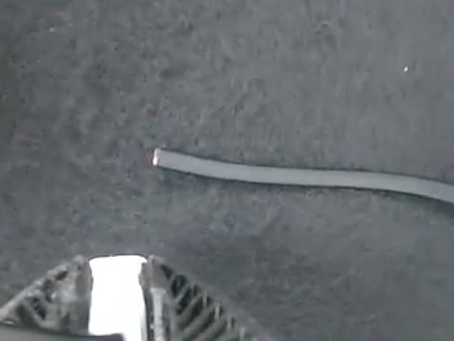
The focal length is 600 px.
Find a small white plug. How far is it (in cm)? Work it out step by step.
Pixel: (116, 312)
Edge pixels: (88, 318), (146, 313)
Apparent size = √((146 - 88)² + (318 - 313)²) = 58 px
True size ≈ 1.1 cm
Depth = focal length · true size / apparent size = 600 · 1.1 / 58 = 11.4 cm
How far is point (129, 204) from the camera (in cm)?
16.2
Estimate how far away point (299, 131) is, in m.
0.166
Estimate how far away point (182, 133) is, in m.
0.163
